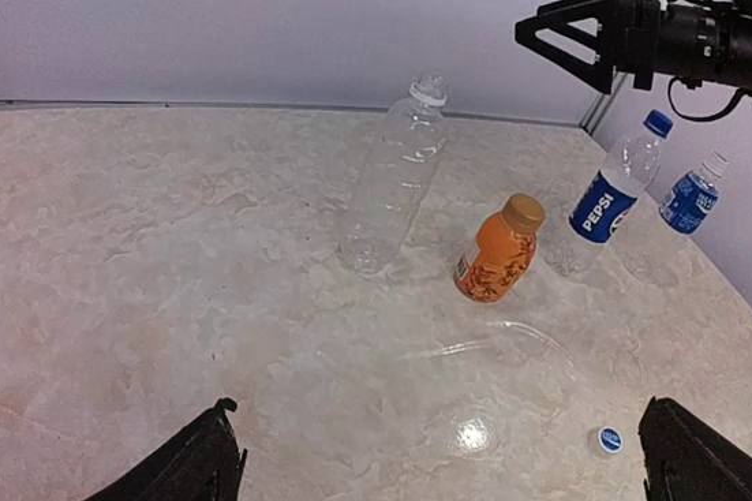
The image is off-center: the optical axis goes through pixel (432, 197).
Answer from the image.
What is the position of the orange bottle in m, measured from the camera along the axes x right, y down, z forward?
[0.067, 0.059, 0.471]
